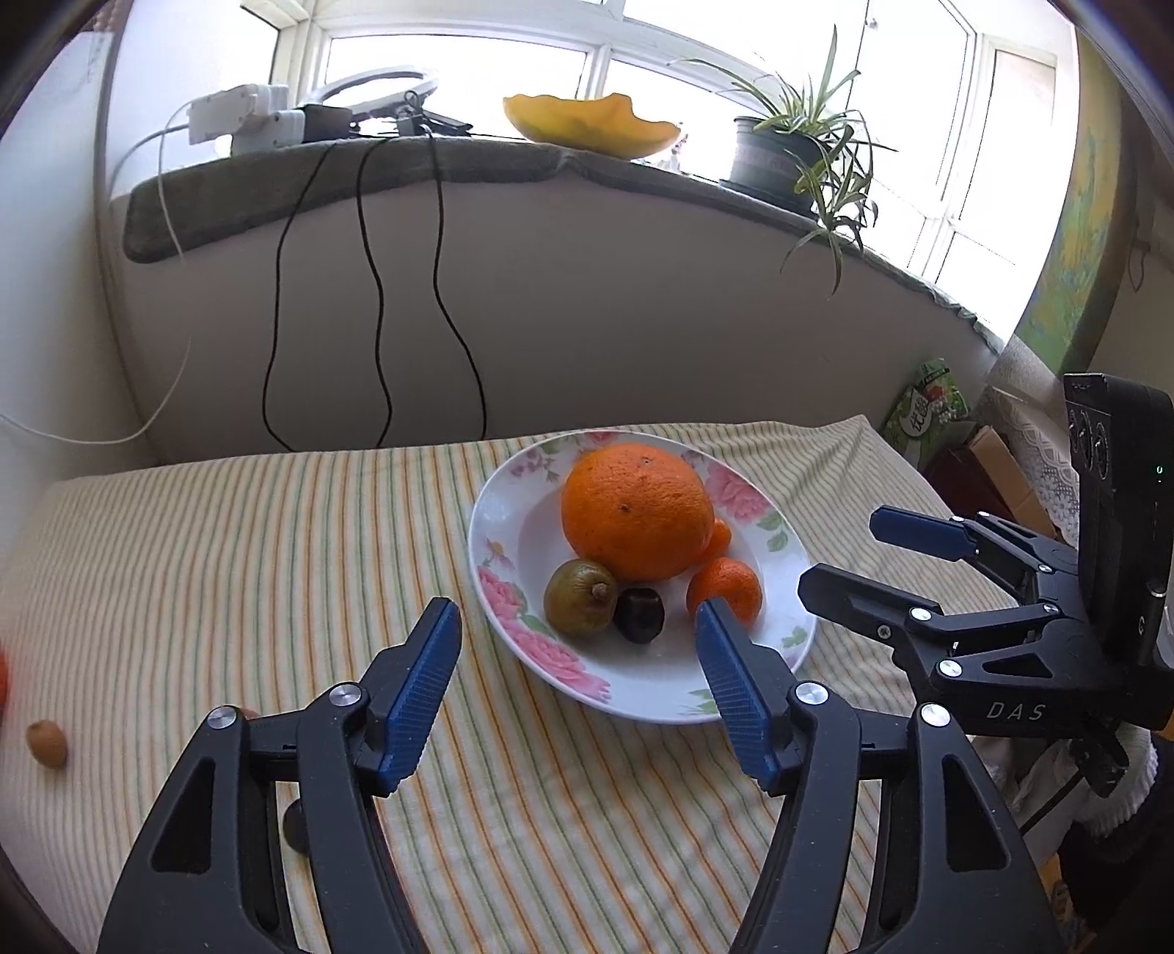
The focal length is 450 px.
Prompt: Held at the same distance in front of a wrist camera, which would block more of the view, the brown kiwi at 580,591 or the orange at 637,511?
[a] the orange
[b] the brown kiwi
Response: a

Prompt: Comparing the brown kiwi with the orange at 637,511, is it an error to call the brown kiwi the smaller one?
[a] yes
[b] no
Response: b

